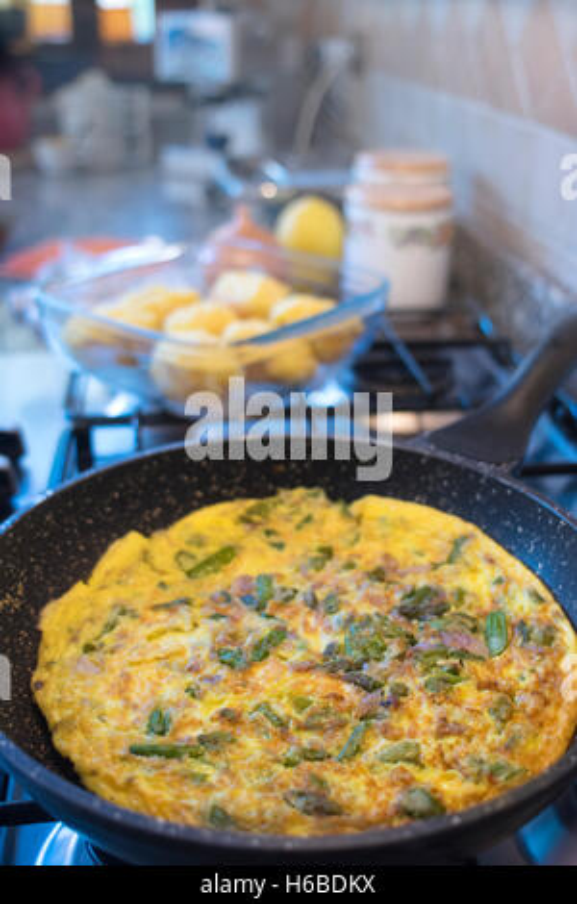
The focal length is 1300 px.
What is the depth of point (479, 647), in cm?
81.7
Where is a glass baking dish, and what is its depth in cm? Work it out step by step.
Position in the image: (214, 360)
Endpoints: (45, 326), (376, 322)
Span in pixels = √((376 − 45)² + (326 − 322)²) = 331 px
Real span ≈ 26.2 cm
Distance = focal length × real span ÷ span in pixels = 1300 × 26.2 ÷ 331 = 102.9 cm
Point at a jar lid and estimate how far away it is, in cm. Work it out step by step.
Position in the image: (401, 197)
Endpoints: (345, 195), (451, 199)
Span in pixels = √((451 − 345)² + (199 − 195)²) = 106 px
Real span ≈ 9.7 cm
Distance = focal length × real span ÷ span in pixels = 1300 × 9.7 ÷ 106 = 119.0 cm
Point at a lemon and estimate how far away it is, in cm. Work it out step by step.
Position in the image: (310, 227)
Endpoints: (279, 214), (341, 241)
Span in pixels = √((341 − 279)² + (241 − 214)²) = 68 px
Real span ≈ 6.9 cm
Distance = focal length × real span ÷ span in pixels = 1300 × 6.9 ÷ 68 = 131.9 cm
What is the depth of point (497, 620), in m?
0.83
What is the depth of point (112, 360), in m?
1.03
